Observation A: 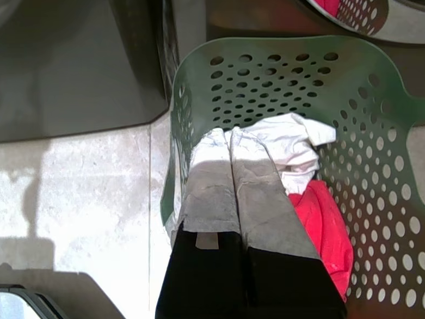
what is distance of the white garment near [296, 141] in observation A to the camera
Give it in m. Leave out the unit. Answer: 0.653
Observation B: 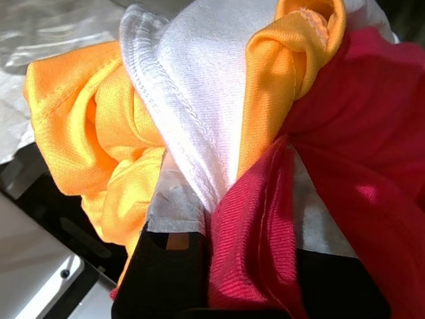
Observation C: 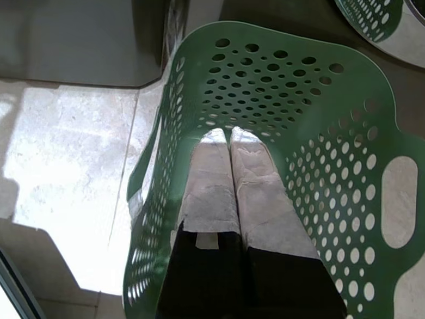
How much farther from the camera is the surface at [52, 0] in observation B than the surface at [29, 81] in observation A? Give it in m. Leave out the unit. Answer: 0.467
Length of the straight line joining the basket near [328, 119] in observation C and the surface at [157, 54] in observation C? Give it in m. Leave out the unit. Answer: 0.316
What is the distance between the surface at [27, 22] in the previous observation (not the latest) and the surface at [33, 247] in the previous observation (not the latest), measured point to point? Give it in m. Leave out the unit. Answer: 0.812
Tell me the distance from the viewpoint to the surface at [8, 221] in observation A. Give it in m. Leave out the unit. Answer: 0.675
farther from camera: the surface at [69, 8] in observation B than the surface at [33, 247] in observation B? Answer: Yep
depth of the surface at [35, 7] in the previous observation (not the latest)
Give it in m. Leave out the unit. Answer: 0.999
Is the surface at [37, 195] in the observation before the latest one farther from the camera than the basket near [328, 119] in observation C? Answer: Yep
